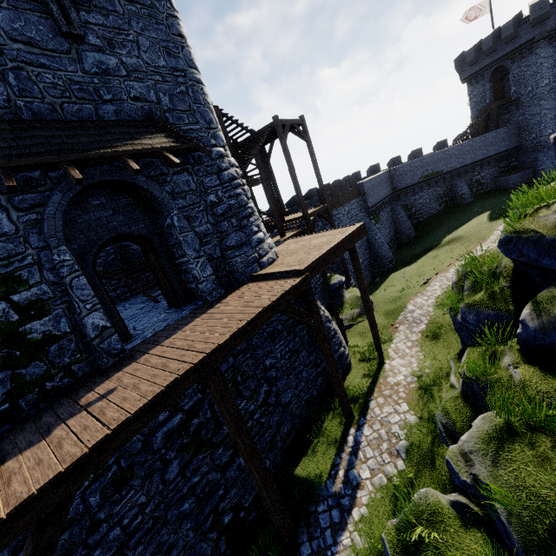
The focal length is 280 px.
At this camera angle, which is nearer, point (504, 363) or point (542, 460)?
point (542, 460)

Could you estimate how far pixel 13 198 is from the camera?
18.9 feet

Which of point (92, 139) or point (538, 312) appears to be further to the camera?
point (92, 139)

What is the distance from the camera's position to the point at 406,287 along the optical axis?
19.6 meters

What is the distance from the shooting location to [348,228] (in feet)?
39.3

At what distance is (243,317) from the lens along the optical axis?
6.71 meters

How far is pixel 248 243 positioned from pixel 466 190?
34.4m

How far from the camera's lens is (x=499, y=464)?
4758 mm

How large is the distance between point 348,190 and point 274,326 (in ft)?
61.3

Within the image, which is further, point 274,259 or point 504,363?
point 274,259

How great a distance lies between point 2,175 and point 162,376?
4.73 meters

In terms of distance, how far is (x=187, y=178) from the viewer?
29.1ft

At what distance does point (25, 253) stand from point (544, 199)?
14.3 meters

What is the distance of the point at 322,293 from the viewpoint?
58.4ft

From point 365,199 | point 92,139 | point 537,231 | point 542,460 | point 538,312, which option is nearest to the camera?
point 542,460

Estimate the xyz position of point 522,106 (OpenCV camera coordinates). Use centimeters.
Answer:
(2797, -1962, 3180)

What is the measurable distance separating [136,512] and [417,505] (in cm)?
606

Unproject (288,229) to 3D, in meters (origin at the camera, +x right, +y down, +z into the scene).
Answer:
(0.76, -3.39, 19.56)

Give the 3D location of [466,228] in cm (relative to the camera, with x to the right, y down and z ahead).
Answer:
(1764, -458, 2595)

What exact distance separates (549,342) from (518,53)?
4065 centimetres

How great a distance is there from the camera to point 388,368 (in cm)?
1170

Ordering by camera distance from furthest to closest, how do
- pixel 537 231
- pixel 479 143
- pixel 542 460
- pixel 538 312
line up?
pixel 479 143
pixel 537 231
pixel 538 312
pixel 542 460

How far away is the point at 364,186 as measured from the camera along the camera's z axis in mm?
26875
